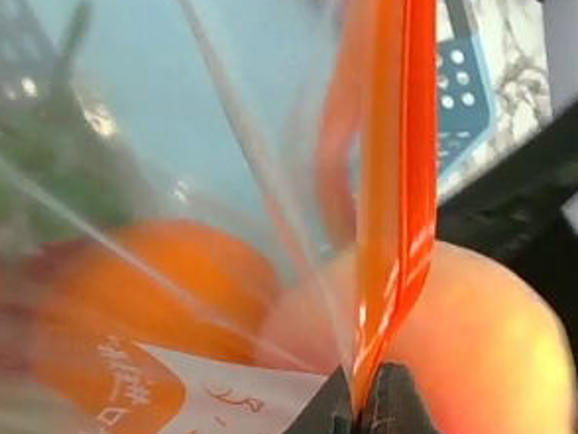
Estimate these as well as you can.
Depth to the point at (488, 222), please.
Close to 23.9 centimeters.
Depth to the point at (516, 238), please.
Close to 25.0 centimeters.
Depth to the point at (476, 240), please.
Close to 24.5 centimeters.
Depth to the point at (514, 85), please.
Close to 73.0 centimeters.
Depth to the point at (514, 107), please.
Close to 73.0 centimeters.
Depth to the point at (565, 279), please.
Close to 24.4 centimeters.
Camera-to-point at (529, 409) range?
About 16.4 centimeters from the camera.
distance the point at (514, 107) and the point at (529, 409)
About 60.7 centimeters.
